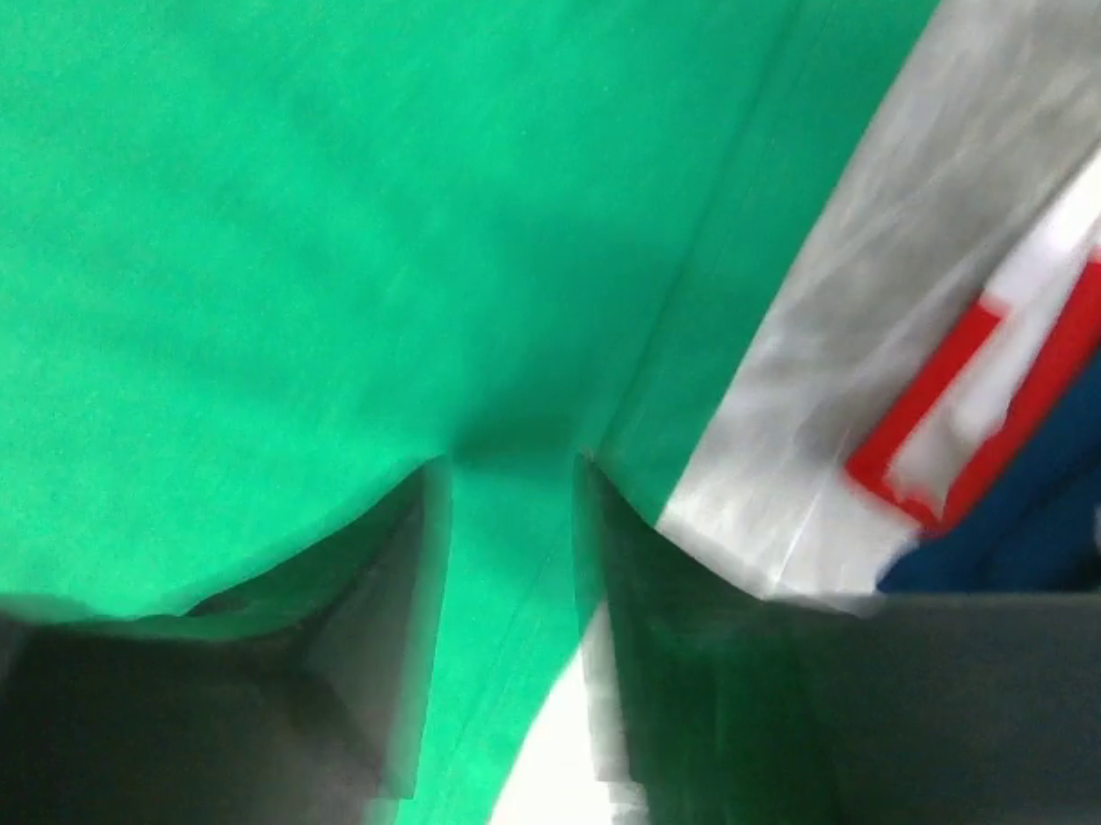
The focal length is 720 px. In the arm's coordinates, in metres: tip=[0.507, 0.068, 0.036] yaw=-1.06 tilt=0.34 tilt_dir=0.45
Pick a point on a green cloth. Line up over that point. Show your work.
Green cloth: at (300, 227)
Going straight down, the gripper lands at: (510, 435)
Error right in the picture: about -0.038 m
Error up in the picture: about 0.050 m
Picture right, in the arm's axes = (cos(yaw), sin(yaw)) = (cos(-1.06), sin(-1.06)) = (0.489, -0.872)
Picture up, in the arm's axes = (-sin(yaw), cos(yaw)) = (0.872, 0.489)
Move = error right * picture right + error up * picture up = -0.038 * (0.489, -0.872) + 0.050 * (0.872, 0.489) = (0.025, 0.058) m
Goal = tip + move = (0.507, 0.068) + (0.025, 0.058) = (0.532, 0.126) m
Distance to move = sqrt(0.025^2 + 0.058^2) = 0.063 m
Lined up before moving (within 0.02 m)? 0.063 >= 0.02, so no
